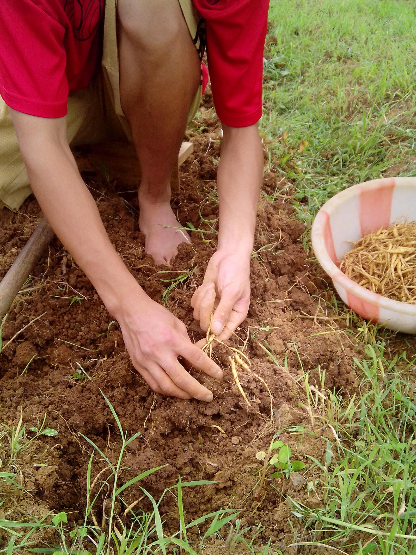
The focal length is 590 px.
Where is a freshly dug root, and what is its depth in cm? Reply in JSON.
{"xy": [235, 365], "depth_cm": 75.0}
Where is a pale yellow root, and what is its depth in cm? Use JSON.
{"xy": [258, 377], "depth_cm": 74.1}
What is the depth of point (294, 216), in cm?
105.6
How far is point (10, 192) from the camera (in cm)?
96.5
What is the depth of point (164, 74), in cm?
80.2
